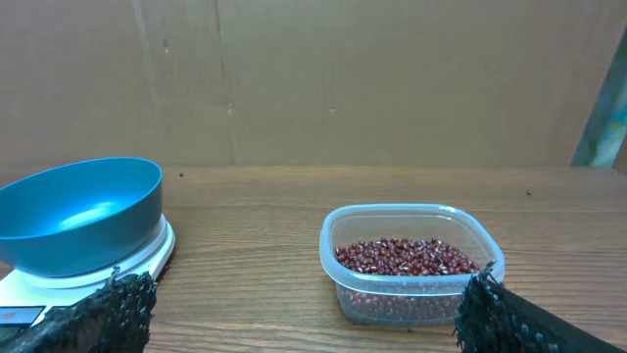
Should the camera pan right to bring the blue bowl seen at column 81, row 210 to the centre of the shot? Answer: no
Which direction, right or left, would a camera pan that heads toward the blue bowl seen at column 81, row 210? Answer: left
